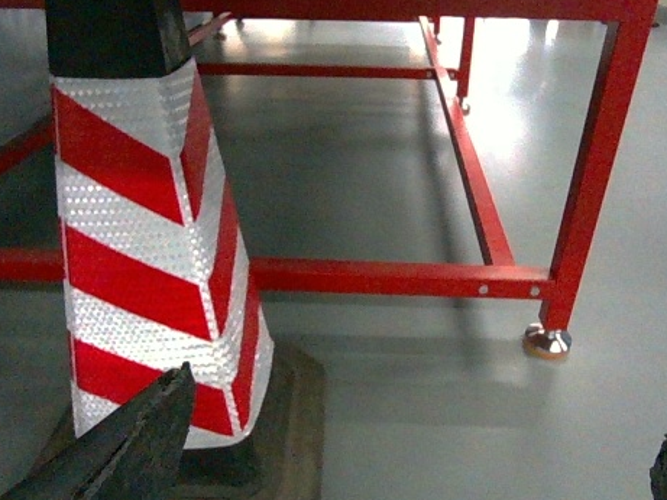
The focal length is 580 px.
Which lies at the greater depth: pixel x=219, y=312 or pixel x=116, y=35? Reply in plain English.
Of pixel x=219, y=312 and pixel x=116, y=35, the more remote from the camera is pixel x=219, y=312.
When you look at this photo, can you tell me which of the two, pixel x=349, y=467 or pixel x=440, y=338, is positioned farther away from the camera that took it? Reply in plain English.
As for pixel x=349, y=467 and pixel x=440, y=338, the farther away is pixel x=440, y=338.
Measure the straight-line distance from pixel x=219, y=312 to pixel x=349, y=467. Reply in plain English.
The real-world distance between pixel x=219, y=312 and pixel x=349, y=467 is approximately 30.9 cm.
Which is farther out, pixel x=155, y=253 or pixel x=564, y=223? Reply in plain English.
Ranking pixel x=155, y=253 and pixel x=564, y=223 by depth, the farther comes out as pixel x=564, y=223.
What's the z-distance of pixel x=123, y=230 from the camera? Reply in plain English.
From where the picture was taken, pixel x=123, y=230 is about 56.2 cm away.
